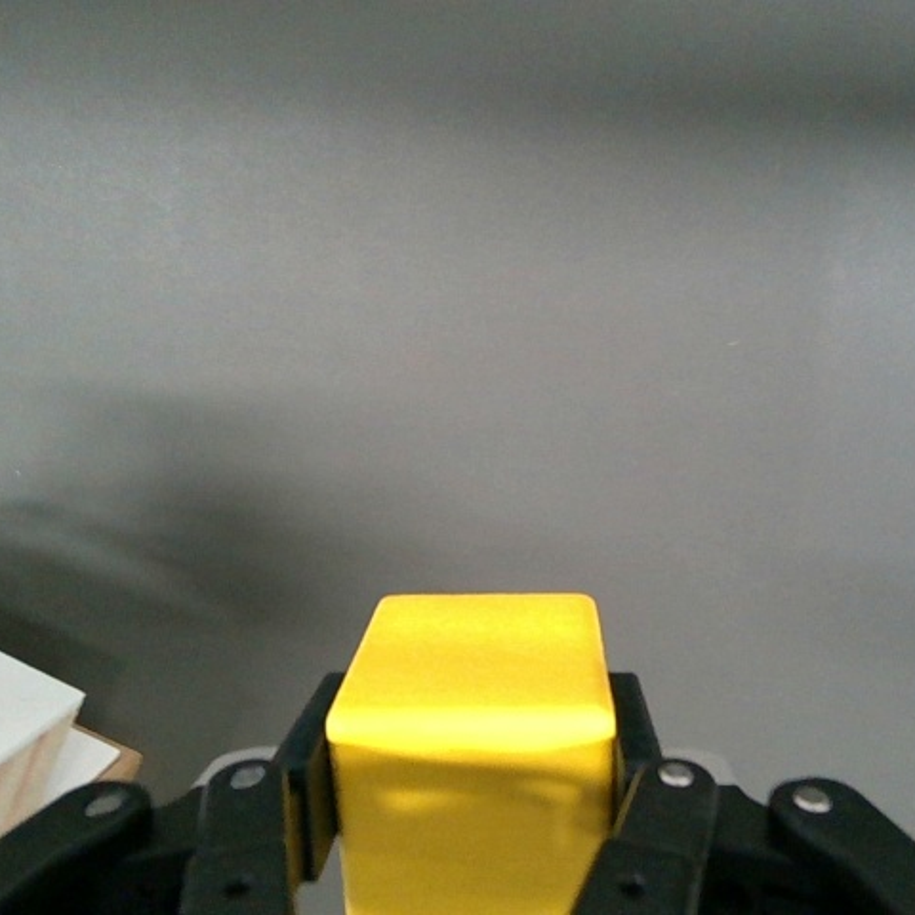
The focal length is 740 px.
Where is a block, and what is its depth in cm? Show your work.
Location: (473, 687)
Endpoints: (328, 753), (622, 753)
Span in the image = 622 - 328 = 294 px
Real span ≈ 4.9 cm
Distance from the camera = focal length · real span / span in the image = 740 · 4.9 / 294 = 12.3 cm
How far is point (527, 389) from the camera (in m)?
0.499
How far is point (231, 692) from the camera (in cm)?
56.1
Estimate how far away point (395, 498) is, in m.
0.521
